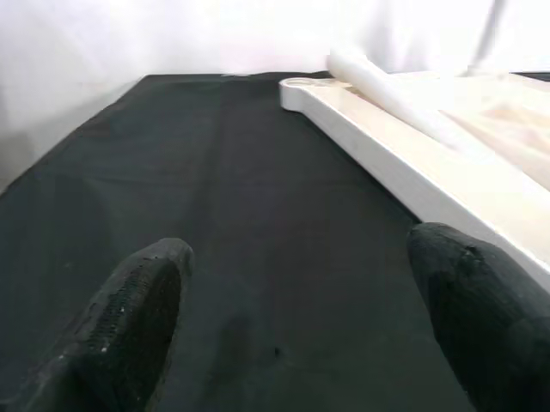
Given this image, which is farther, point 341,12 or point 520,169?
point 341,12

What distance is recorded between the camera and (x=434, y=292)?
0.081m

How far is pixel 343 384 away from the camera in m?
0.155

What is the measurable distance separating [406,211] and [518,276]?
0.205 meters

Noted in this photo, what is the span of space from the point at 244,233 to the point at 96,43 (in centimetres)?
56.8

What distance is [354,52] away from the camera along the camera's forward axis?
0.379 meters

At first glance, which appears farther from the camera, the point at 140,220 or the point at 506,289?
the point at 140,220

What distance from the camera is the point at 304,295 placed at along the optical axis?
0.201 meters

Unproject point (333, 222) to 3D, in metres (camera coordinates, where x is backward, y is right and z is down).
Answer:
(-0.255, 0.041, 0.013)

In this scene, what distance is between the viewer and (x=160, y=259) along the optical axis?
0.265ft

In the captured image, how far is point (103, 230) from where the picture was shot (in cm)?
25.4

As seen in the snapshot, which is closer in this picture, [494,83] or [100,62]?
[494,83]

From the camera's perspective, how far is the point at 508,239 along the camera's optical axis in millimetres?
165

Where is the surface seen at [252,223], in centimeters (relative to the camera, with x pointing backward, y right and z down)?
(-25.5, -1.8, 1.3)

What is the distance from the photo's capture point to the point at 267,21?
24.02 inches

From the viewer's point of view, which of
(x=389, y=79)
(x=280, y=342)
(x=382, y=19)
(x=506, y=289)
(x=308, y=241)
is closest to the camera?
(x=506, y=289)

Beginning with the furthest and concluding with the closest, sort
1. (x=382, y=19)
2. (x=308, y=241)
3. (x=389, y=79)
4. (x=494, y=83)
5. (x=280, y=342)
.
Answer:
(x=382, y=19) → (x=494, y=83) → (x=389, y=79) → (x=308, y=241) → (x=280, y=342)

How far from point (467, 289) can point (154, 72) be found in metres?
0.692

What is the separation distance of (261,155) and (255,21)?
378mm

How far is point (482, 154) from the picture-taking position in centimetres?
23.5

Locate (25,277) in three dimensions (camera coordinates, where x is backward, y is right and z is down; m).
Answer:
(-0.217, -0.157, 0.045)

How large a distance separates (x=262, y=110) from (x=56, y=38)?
42.7 centimetres

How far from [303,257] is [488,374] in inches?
6.40
